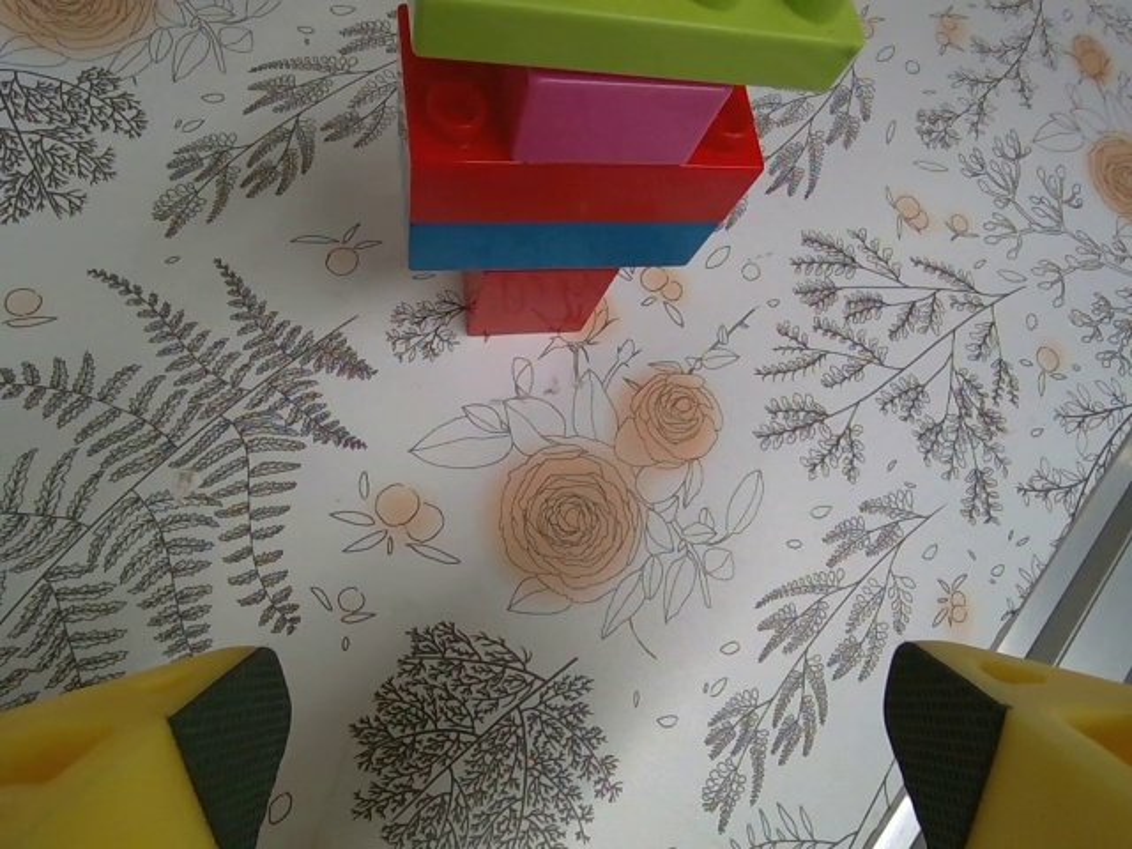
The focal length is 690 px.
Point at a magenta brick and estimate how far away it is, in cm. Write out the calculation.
Position in the image: (619, 121)
Opposite edges: (497, 112), (706, 132)
Apparent size = sqrt((706 - 497)^2 + (132 - 112)^2) = 210 px
Physical size: about 3.4 cm
Distance = focal length * physical size / apparent size = 690 * 3.4 / 210 = 11.2 cm
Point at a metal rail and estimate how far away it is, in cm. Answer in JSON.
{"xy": [1079, 604], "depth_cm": 20.9}
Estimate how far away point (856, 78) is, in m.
0.24
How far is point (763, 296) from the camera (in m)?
0.21
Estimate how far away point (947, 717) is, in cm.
8.0
